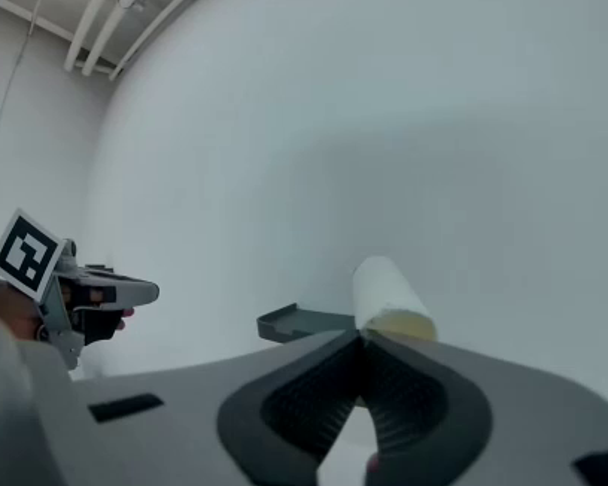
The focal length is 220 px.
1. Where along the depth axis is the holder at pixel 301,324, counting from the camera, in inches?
It's roughly 11.4 inches from the lens.
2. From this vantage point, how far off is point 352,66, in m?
The depth is 0.304 metres.
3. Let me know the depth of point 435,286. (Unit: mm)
The camera is 240 millimetres from point 435,286.
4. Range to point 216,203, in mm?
About 461 millimetres.
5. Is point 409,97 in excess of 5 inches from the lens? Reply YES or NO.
YES
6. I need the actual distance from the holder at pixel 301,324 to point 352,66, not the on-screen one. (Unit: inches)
16.0 inches
